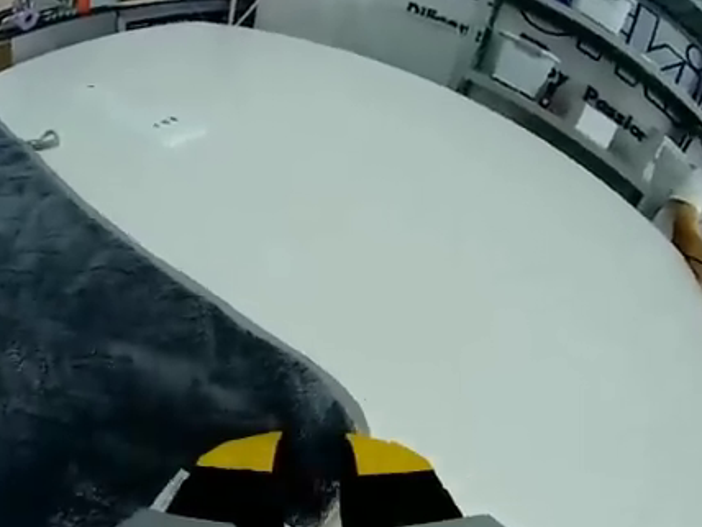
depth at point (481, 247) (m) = 0.254
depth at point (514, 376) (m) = 0.174
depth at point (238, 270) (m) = 0.178
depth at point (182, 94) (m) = 0.339
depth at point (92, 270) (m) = 0.139
